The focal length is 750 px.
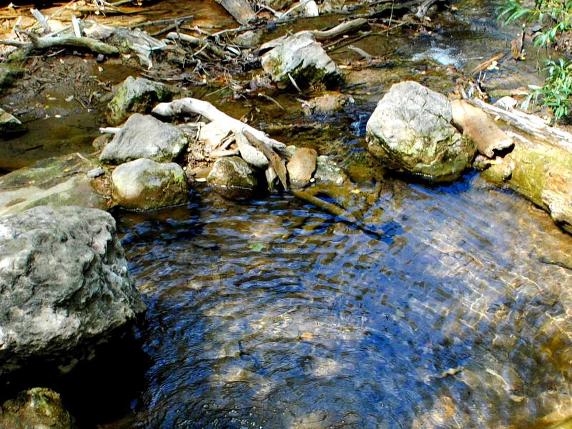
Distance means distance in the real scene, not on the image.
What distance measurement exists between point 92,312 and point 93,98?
451 cm

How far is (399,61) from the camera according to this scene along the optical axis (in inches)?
341

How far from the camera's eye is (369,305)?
16.5ft

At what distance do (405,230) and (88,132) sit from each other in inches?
132

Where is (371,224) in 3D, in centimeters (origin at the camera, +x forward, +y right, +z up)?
(593, 68, -9)

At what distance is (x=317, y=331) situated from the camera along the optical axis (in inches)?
187

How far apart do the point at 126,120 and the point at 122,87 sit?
0.46 m

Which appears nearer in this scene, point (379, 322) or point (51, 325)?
point (51, 325)

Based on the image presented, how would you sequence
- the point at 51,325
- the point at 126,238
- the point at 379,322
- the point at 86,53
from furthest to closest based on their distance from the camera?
1. the point at 86,53
2. the point at 126,238
3. the point at 379,322
4. the point at 51,325

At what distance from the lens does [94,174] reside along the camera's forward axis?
6.38m

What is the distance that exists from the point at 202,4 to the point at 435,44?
11.0ft

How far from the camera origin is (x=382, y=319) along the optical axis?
489cm

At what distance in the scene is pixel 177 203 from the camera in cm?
619

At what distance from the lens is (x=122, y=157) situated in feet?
21.5

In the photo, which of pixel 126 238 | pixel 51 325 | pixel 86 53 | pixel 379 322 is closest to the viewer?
pixel 51 325

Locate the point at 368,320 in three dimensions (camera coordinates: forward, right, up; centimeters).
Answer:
(487, 55, -70)

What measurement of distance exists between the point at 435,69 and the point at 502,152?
2.17 m

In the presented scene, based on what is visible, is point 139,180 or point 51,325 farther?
point 139,180

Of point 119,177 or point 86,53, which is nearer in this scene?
point 119,177

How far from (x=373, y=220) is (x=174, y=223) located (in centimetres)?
156

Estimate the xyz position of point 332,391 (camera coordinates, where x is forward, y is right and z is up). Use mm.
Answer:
(4247, 269, -1020)

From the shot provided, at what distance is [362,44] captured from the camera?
30.4ft

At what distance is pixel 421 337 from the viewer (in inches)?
186
